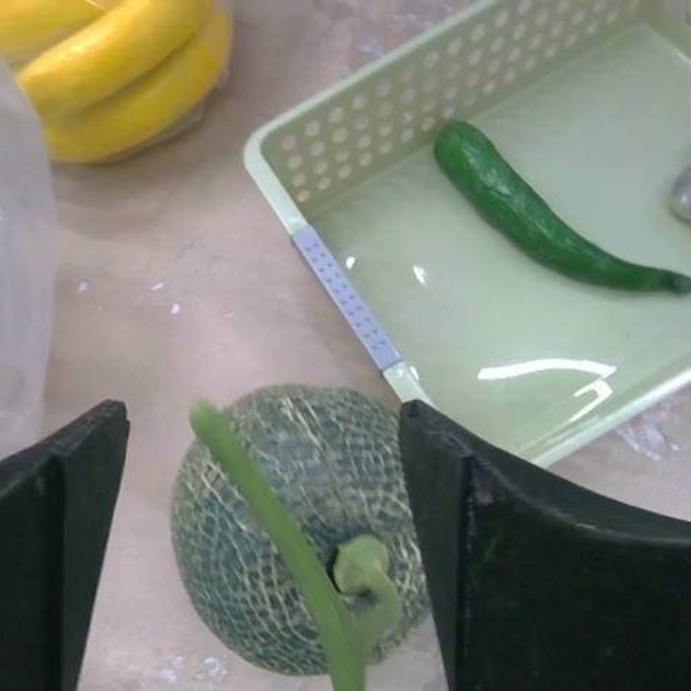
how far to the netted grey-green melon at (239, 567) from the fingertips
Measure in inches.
2.7 inches
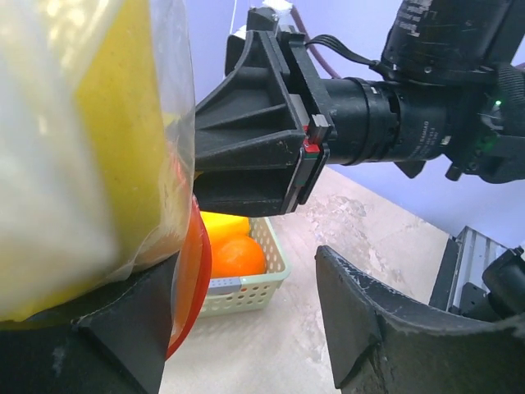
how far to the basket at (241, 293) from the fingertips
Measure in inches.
9.2 inches
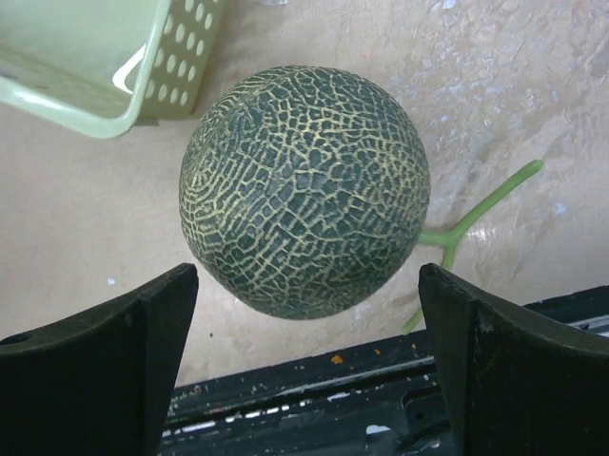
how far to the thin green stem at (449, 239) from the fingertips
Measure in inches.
5.5 inches
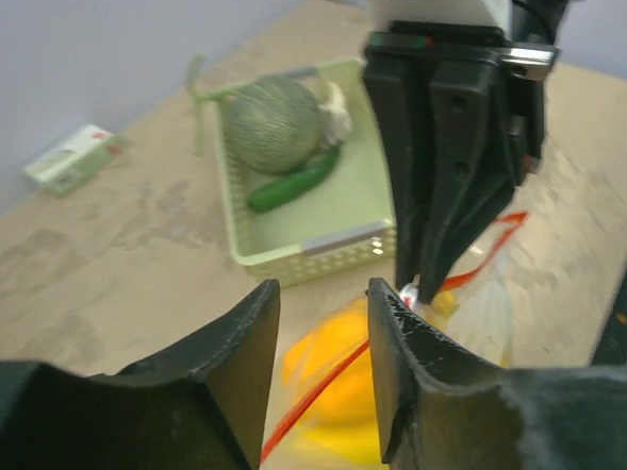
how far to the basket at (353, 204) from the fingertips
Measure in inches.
14.6 inches
